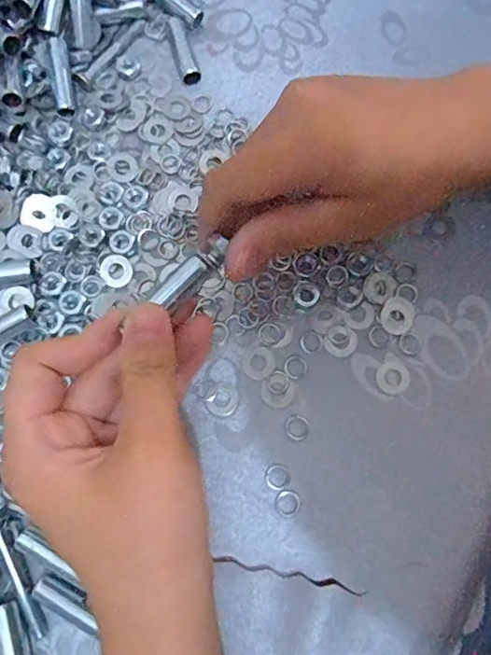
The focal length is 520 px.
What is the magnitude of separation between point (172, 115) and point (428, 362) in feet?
0.638

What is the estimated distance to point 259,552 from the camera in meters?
0.240

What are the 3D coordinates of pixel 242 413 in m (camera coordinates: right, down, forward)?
(-0.002, 0.042, 0.256)

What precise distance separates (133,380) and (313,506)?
113 mm

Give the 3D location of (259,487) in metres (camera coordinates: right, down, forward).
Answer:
(0.007, 0.075, 0.247)

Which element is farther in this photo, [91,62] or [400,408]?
[91,62]

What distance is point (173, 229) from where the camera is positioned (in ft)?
0.916

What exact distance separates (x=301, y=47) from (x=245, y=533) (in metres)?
0.270

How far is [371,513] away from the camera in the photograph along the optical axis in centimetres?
24.4

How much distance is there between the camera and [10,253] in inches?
10.41

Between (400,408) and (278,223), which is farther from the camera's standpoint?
(400,408)

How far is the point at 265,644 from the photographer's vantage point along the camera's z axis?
23.0 centimetres

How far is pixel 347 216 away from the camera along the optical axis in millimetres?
203

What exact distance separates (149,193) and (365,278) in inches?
4.87

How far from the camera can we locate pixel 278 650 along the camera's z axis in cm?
22.9

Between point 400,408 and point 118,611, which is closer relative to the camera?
point 118,611

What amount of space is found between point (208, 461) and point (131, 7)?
0.260 m

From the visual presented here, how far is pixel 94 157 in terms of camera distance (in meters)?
0.287

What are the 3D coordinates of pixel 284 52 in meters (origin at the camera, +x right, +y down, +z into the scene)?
(0.023, -0.161, 0.308)

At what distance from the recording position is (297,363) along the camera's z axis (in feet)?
0.857

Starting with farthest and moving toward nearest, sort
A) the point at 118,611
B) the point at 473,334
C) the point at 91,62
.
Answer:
the point at 91,62 → the point at 473,334 → the point at 118,611

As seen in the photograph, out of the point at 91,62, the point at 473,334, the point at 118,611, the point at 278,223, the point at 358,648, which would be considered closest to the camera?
the point at 118,611

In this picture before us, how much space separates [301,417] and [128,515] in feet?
0.358
